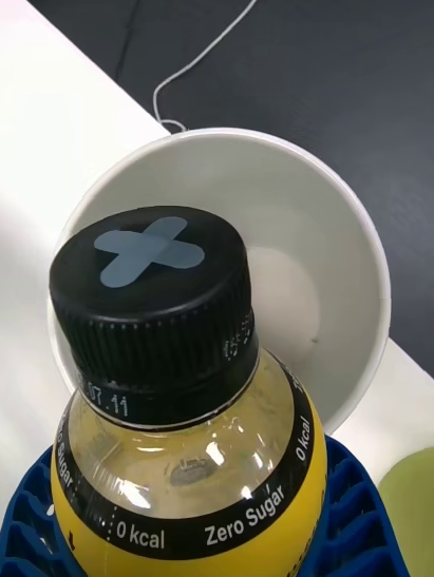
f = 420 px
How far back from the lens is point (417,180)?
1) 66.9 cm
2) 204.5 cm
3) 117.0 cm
3
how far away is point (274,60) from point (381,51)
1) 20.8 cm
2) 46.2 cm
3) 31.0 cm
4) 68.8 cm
3
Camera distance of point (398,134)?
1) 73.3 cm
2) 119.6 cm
2
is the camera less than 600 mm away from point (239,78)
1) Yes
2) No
2
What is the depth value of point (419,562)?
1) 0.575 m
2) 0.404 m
2
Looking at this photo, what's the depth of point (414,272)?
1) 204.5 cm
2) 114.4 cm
2
